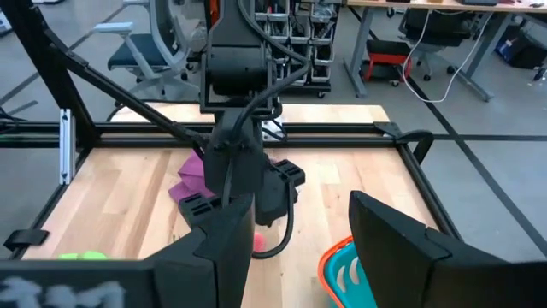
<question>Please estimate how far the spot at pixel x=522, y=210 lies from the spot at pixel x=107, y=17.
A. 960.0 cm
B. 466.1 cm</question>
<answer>B.</answer>
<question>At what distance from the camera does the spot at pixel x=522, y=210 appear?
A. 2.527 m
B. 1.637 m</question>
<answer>B.</answer>
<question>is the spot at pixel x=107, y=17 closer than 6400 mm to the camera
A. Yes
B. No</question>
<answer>A.</answer>
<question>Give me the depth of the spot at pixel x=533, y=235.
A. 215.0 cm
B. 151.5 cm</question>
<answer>B.</answer>
